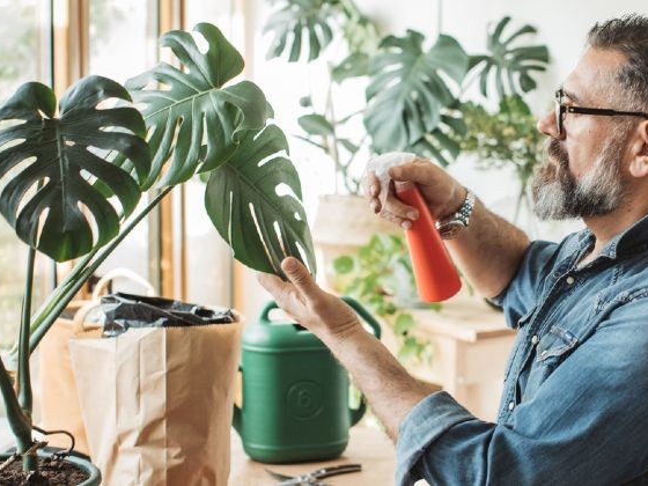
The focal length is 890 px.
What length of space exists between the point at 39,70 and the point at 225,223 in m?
1.10

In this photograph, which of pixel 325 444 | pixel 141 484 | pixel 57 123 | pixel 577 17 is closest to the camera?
pixel 57 123

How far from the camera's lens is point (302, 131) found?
134 inches

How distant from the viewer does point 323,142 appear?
3.32 meters

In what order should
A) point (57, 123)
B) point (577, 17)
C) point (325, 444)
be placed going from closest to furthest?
point (57, 123) → point (325, 444) → point (577, 17)

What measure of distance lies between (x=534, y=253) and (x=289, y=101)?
6.84ft

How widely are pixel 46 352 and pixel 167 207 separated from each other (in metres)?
1.44

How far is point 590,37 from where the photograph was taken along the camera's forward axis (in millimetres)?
1433

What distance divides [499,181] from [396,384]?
187 centimetres

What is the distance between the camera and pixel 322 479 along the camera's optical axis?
5.15 ft

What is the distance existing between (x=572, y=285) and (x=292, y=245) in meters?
0.45

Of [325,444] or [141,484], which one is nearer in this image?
[141,484]

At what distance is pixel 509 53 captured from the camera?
2819mm

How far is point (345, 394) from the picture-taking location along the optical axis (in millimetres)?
1684

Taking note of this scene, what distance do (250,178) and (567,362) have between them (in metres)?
0.56

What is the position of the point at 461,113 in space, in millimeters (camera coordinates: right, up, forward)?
(478, 450, 3071)

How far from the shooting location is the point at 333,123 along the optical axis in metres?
3.12

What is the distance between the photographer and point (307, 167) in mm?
3587

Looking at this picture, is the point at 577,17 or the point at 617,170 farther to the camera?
the point at 577,17

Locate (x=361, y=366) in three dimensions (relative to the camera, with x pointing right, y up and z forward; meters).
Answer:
(0.06, -0.18, 1.30)

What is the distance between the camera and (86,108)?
111 centimetres

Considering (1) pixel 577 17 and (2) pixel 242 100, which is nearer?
(2) pixel 242 100

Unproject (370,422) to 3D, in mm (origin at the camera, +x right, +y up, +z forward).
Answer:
(172, -661, 3248)
